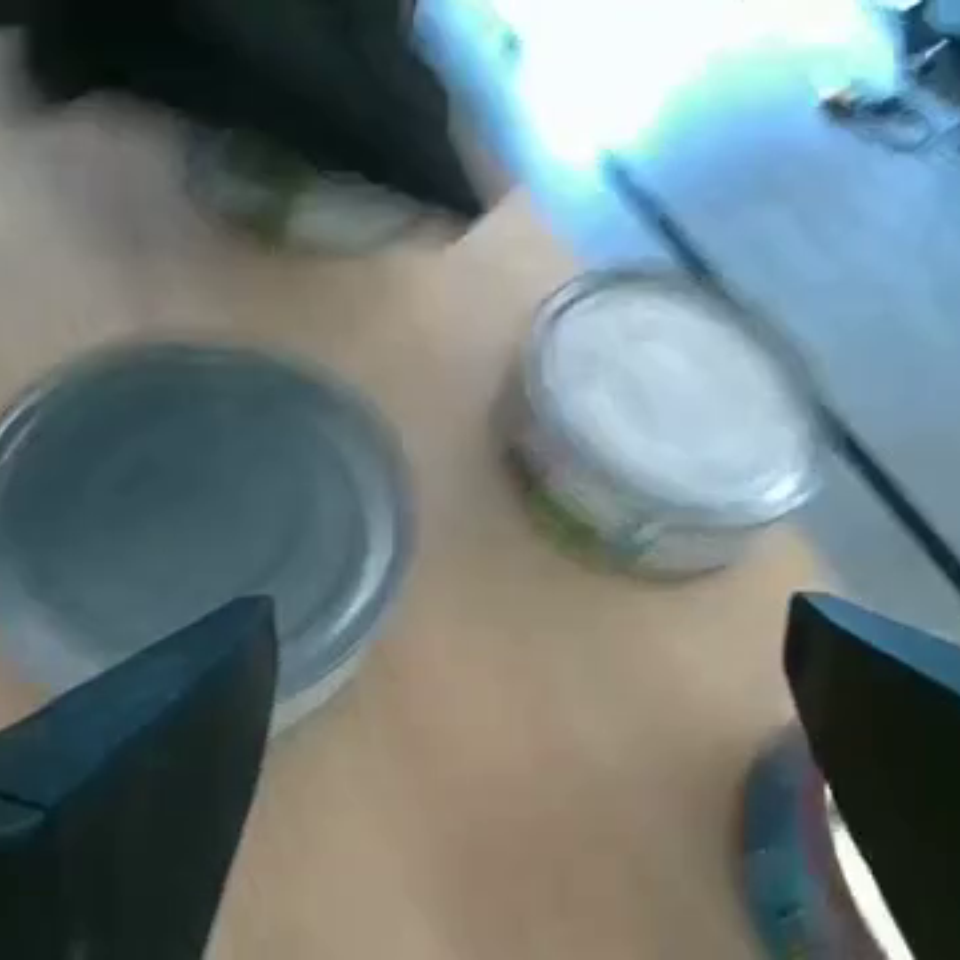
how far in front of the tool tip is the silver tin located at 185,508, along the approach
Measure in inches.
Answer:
2.5 inches.
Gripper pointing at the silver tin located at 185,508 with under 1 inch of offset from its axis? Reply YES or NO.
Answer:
NO.
